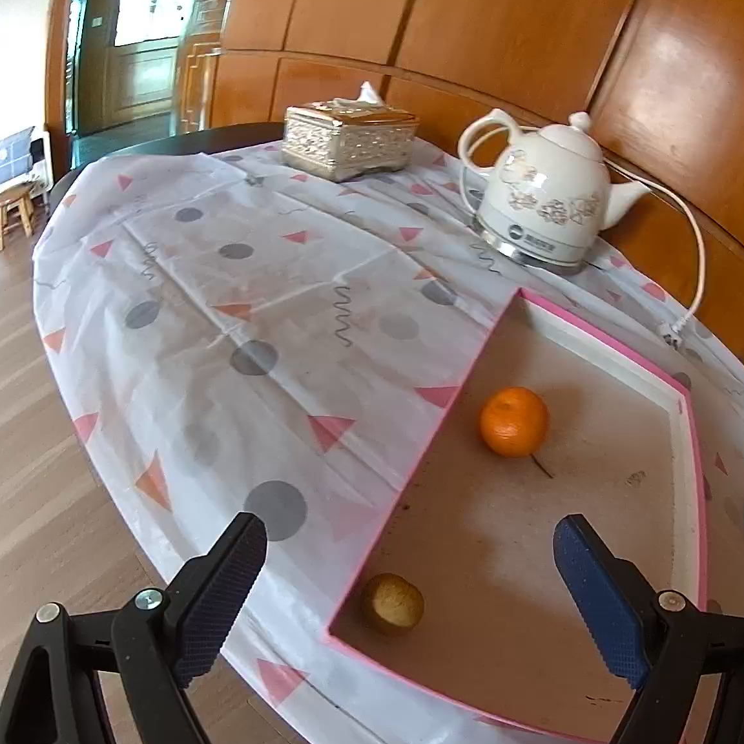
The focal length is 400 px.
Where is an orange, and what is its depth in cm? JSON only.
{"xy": [514, 417], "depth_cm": 20.8}
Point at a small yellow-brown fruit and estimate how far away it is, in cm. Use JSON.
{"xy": [392, 604], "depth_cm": 13.9}
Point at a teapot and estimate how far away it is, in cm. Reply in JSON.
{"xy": [549, 196], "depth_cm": 36.4}
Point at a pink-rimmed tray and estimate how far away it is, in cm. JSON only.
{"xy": [503, 644], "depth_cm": 15.7}
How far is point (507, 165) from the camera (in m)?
0.381
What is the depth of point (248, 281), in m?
0.282
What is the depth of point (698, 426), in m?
0.320
